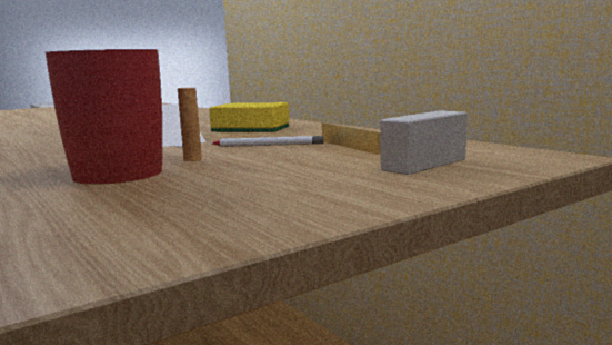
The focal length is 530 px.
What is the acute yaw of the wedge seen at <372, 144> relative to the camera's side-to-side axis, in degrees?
approximately 63 degrees
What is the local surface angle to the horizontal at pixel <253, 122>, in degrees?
approximately 89 degrees
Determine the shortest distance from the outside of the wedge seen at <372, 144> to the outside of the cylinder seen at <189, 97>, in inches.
approximately 7 in
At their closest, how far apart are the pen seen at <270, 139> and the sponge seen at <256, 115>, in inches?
approximately 5 in
